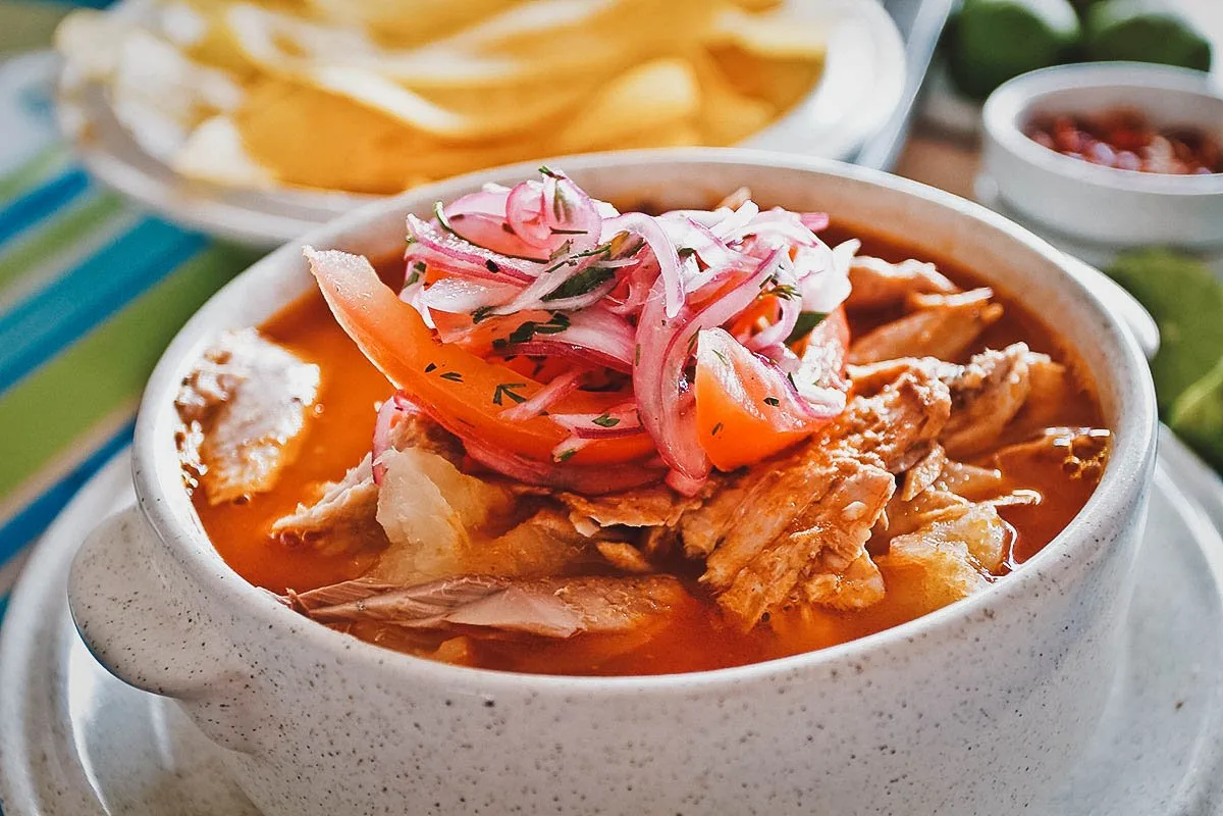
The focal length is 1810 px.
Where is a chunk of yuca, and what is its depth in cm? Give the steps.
Position in the image: (466, 526)
Endpoints: (378, 504), (600, 560)
Size in the image = sqrt((600 - 378)**2 + (560 - 504)**2) = 229 px
Real size ~ 3.6 cm
Depth = focal length * real size / size in the image = 1810 * 3.6 / 229 = 28.5 cm
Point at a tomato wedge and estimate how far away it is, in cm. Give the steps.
Position in the image: (453, 369)
Endpoints: (306, 257), (631, 460)
Size in the image = sqrt((631 - 306)**2 + (460 - 257)**2) = 383 px
Real size ~ 6.2 cm
Depth = focal length * real size / size in the image = 1810 * 6.2 / 383 = 29.3 cm
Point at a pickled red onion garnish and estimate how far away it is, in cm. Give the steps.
Position in the image: (620, 314)
Endpoints: (408, 300), (833, 311)
Size in the image = sqrt((833 - 408)**2 + (311 - 300)**2) = 425 px
Real size ~ 6.9 cm
Depth = focal length * real size / size in the image = 1810 * 6.9 / 425 = 29.4 cm
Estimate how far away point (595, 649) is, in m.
0.27
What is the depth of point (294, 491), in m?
0.31
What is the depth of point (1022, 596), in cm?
24.9
